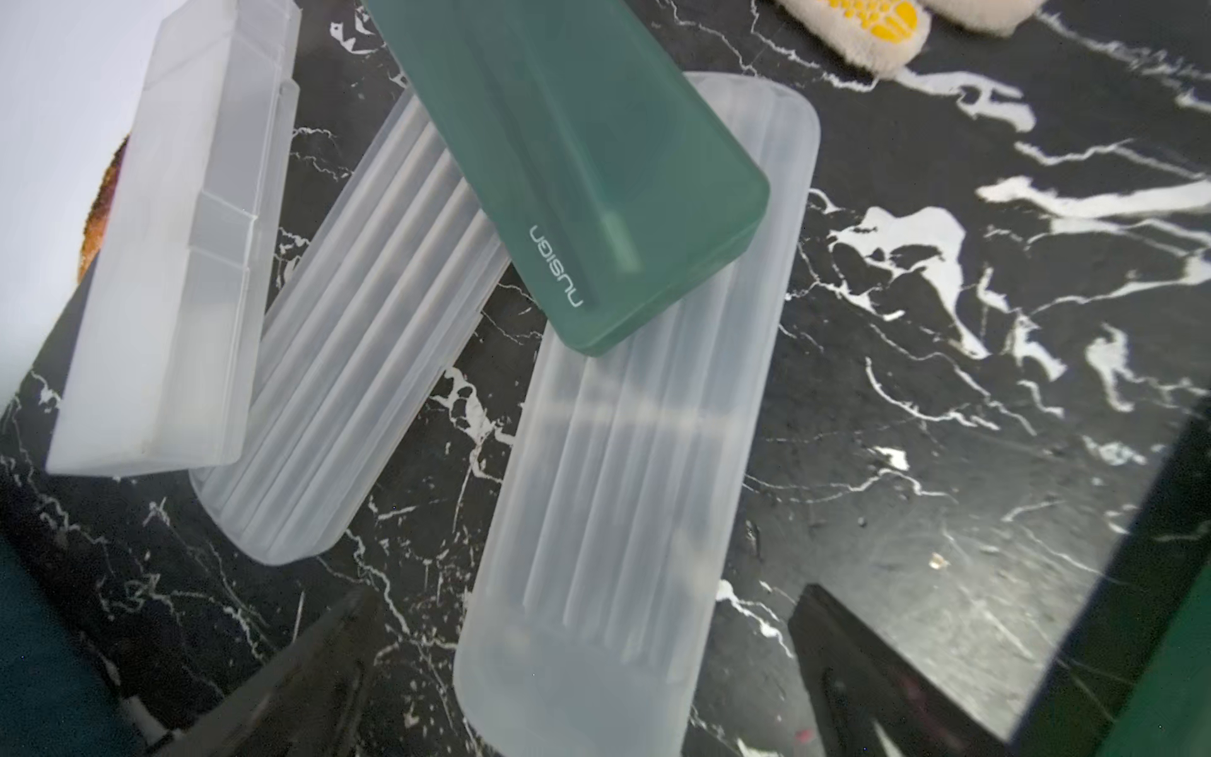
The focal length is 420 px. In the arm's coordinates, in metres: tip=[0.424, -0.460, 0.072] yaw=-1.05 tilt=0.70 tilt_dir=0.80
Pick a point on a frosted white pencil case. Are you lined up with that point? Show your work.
Frosted white pencil case: pixel (623, 511)
Where the gripper would land if it went straight down: (626, 558)
Gap right in the picture ~ -0.001 m
Gap up in the picture ~ 0.014 m
Picture right, in the arm's axes = (cos(yaw), sin(yaw)) = (cos(-1.05), sin(-1.05)) = (0.498, -0.867)
Picture up, in the arm's axes = (-sin(yaw), cos(yaw)) = (0.867, 0.498)
Move = gap right * picture right + gap up * picture up = -0.001 * (0.498, -0.867) + 0.014 * (0.867, 0.498) = (0.012, 0.008) m
Goal = tip + move = (0.424, -0.460) + (0.012, 0.008) = (0.436, -0.452) m
Length of the move = sqrt(0.012**2 + 0.008**2) = 0.014 m
Lined up (within 0.02 m)? 0.014 < 0.02, so yes
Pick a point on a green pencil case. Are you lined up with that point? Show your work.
Green pencil case: pixel (576, 164)
Where the gripper would land if it went straight down: (626, 558)
Gap right in the picture ~ -0.005 m
Gap up in the picture ~ 0.109 m
Picture right, in the arm's axes = (cos(yaw), sin(yaw)) = (cos(-1.05), sin(-1.05)) = (0.498, -0.867)
Picture up, in the arm's axes = (-sin(yaw), cos(yaw)) = (0.867, 0.498)
Move = gap right * picture right + gap up * picture up = -0.005 * (0.498, -0.867) + 0.109 * (0.867, 0.498) = (0.092, 0.059) m
Goal = tip + move = (0.424, -0.460) + (0.092, 0.059) = (0.516, -0.401) m
Length of the move = sqrt(0.092**2 + 0.059**2) = 0.109 m
Lined up (within 0.02 m)? 0.109 >= 0.02, so no
